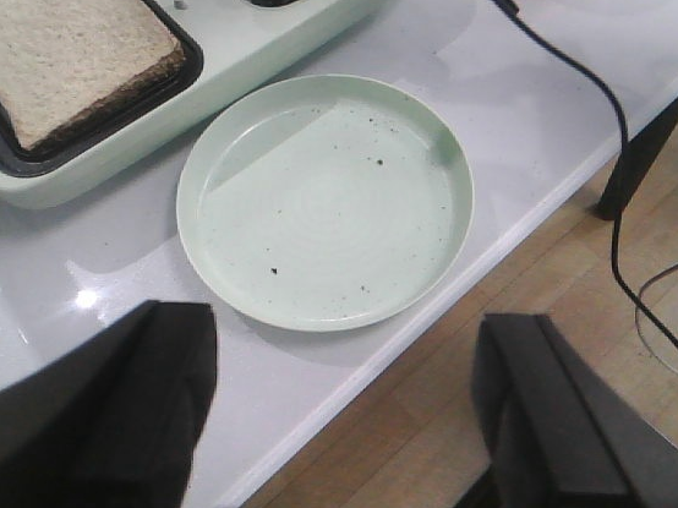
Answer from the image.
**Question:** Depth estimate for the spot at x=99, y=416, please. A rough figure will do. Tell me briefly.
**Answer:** The camera sees the spot at x=99, y=416 at a depth of 3 inches.

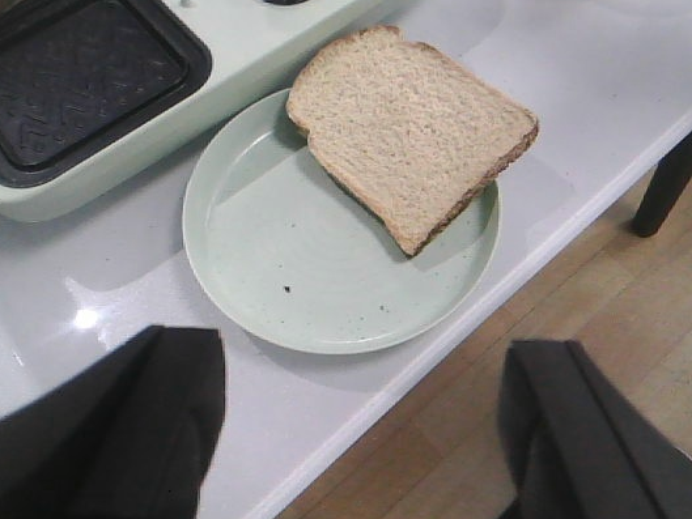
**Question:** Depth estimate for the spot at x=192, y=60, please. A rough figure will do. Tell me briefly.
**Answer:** The camera sees the spot at x=192, y=60 at a depth of 15 inches.

